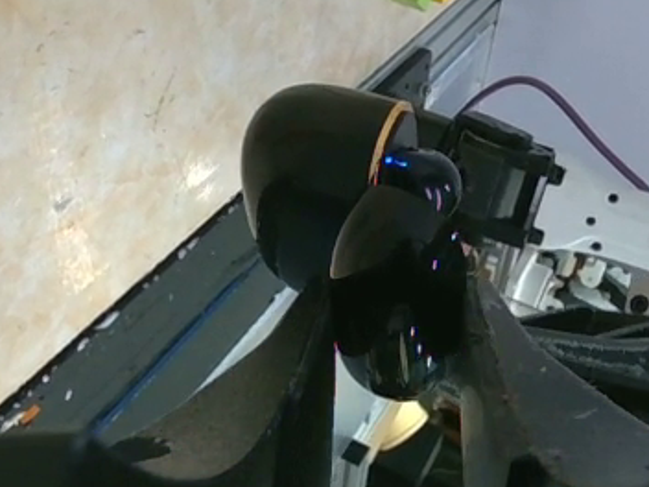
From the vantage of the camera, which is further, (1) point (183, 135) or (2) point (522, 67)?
(2) point (522, 67)

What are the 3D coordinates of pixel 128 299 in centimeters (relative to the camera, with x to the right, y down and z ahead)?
(-10.0, 2.8, 42.3)

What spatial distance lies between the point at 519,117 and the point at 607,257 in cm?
39.1

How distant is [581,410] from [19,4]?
0.26m

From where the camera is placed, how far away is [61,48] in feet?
1.01

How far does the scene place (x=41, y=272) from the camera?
35.2cm

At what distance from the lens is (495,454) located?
0.300 ft

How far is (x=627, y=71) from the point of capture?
805 millimetres

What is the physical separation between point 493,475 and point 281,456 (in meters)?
0.03

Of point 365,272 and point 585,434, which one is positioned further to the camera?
point 365,272

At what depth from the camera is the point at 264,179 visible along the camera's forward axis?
5.65 inches

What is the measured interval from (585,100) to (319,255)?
781mm

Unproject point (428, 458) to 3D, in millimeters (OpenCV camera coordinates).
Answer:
(548, 1106, 4161)

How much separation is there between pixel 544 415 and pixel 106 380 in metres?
0.37

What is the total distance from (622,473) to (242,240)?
1.463ft

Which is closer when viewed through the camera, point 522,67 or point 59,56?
point 59,56

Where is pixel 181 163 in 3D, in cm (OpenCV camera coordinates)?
(-7.2, -4.2, 41.6)

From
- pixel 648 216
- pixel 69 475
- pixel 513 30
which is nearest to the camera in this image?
pixel 69 475

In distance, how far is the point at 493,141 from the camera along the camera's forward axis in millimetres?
549

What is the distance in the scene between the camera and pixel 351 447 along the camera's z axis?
955 millimetres

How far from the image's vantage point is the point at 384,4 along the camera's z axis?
567 millimetres

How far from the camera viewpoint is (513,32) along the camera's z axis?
0.85m

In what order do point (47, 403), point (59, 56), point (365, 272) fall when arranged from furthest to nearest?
point (47, 403) → point (59, 56) → point (365, 272)
